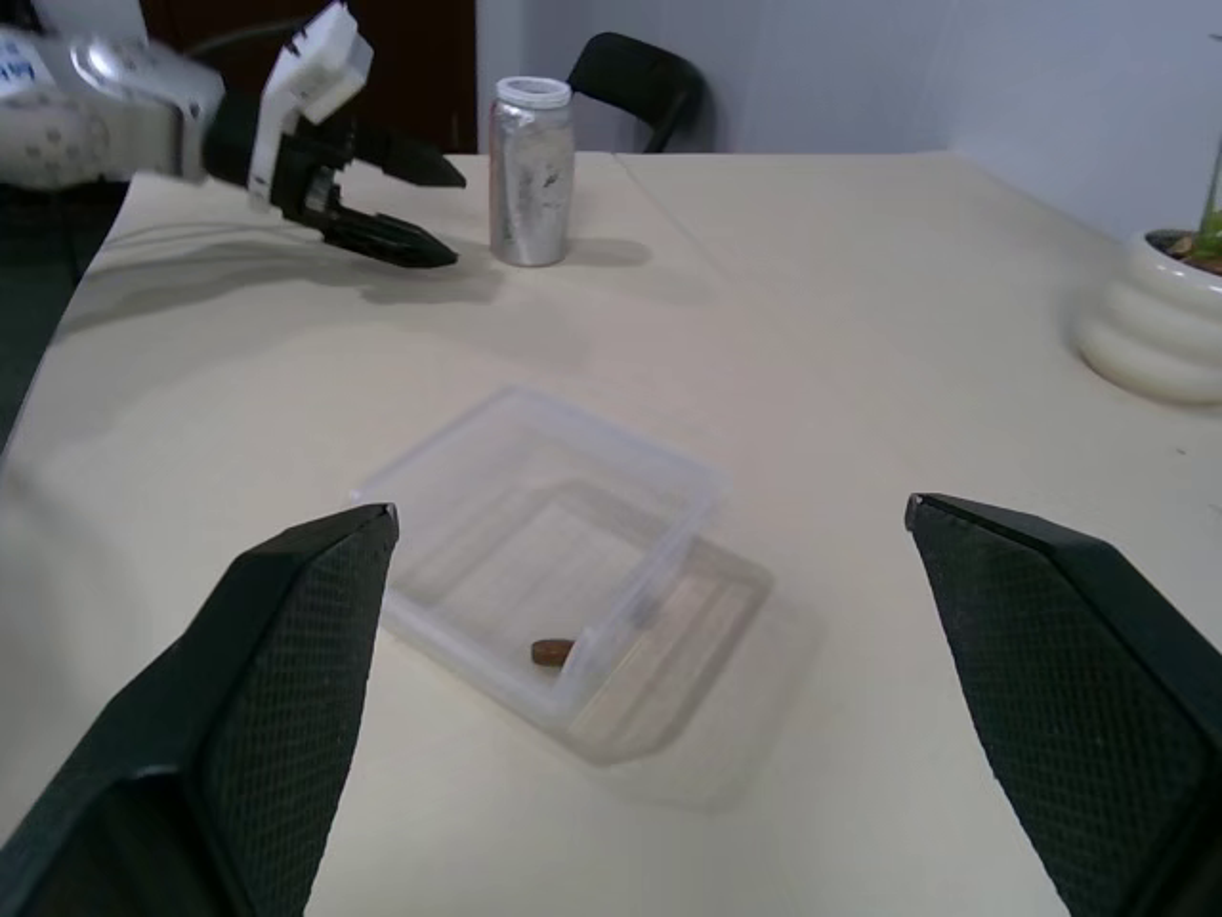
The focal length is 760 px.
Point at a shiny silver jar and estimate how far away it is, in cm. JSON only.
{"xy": [531, 109], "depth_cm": 46.8}
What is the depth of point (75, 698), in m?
0.25
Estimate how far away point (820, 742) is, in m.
0.26
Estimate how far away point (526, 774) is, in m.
0.24
